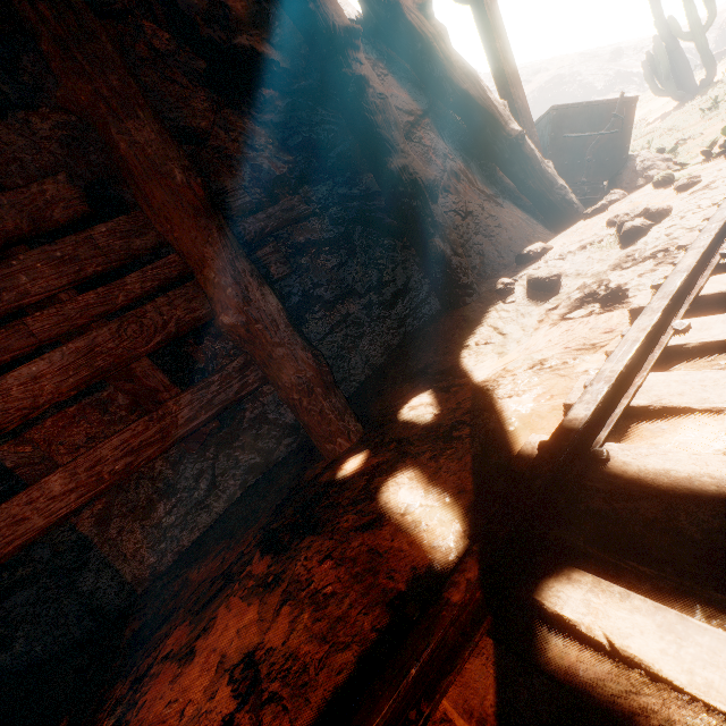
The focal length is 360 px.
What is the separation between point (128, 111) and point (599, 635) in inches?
111

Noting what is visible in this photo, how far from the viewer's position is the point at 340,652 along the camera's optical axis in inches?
43.2

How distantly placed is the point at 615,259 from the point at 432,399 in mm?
1780

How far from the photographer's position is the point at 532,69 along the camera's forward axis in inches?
2037

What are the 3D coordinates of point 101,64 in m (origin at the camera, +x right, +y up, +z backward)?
(-1.32, 1.51, -1.84)

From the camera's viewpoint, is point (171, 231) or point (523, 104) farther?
point (523, 104)

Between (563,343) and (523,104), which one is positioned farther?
(523,104)

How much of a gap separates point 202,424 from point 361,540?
1289 millimetres

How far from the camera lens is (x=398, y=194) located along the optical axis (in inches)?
125

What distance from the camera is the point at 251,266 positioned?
218cm

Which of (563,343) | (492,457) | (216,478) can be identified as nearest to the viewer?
(492,457)

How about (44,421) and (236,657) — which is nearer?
(236,657)

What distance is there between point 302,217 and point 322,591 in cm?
232

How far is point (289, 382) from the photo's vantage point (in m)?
2.23

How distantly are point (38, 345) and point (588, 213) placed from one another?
477 cm

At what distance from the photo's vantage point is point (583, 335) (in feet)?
6.95

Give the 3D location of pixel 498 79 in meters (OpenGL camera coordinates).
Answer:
(1.69, 3.53, -4.53)

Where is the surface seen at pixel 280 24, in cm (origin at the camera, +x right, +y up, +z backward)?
(-67, 275, -295)

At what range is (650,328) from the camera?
156 centimetres

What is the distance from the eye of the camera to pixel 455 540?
1291mm

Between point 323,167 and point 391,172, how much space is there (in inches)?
25.8

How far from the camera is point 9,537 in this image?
1.78 m

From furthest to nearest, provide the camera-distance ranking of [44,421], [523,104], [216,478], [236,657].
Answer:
[523,104] → [216,478] → [44,421] → [236,657]
